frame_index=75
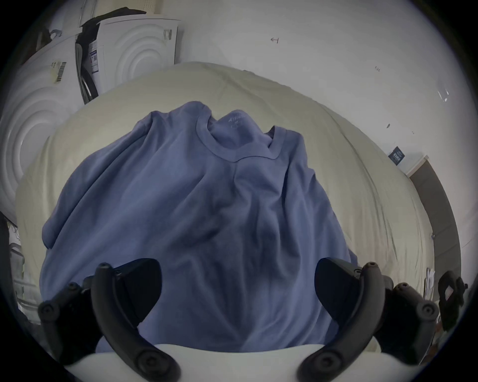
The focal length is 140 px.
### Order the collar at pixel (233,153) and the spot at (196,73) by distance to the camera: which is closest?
collar at pixel (233,153)

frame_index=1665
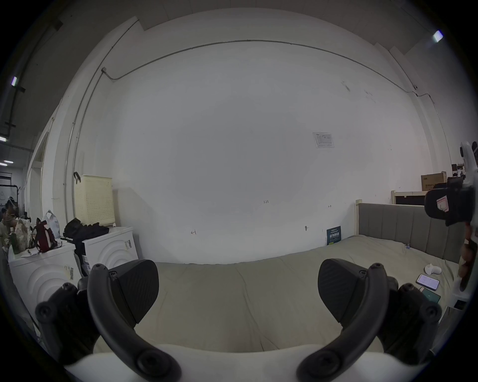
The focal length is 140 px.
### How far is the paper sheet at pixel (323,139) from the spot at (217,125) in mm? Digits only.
1028

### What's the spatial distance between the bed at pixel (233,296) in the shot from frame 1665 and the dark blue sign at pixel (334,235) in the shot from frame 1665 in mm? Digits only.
1087

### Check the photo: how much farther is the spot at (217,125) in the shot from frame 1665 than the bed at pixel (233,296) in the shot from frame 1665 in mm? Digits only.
568

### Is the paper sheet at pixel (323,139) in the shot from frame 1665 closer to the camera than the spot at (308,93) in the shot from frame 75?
no

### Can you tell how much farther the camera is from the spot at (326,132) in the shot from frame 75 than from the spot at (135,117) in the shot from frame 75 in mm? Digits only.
101

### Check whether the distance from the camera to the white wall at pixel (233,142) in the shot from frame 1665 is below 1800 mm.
yes

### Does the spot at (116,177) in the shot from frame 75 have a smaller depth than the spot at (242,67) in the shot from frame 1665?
yes

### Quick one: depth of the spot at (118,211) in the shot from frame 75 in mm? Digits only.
96

